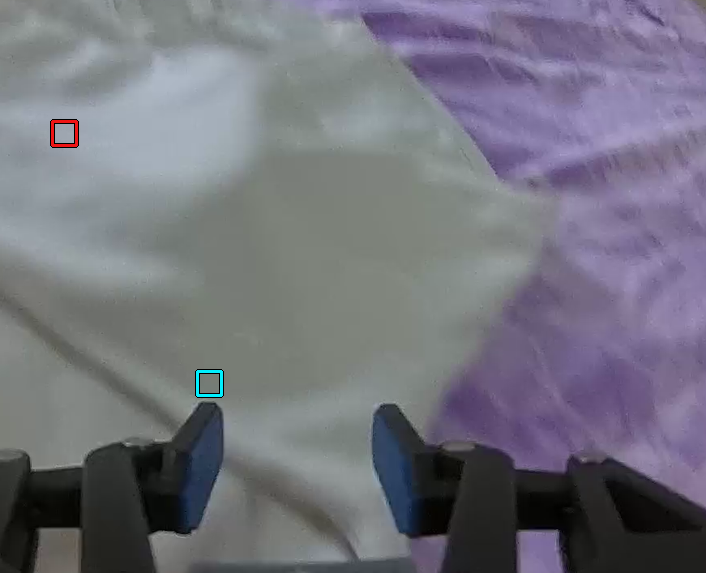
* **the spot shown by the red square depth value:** 273 mm
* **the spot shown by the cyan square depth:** 239 mm
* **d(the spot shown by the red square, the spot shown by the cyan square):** 148 mm
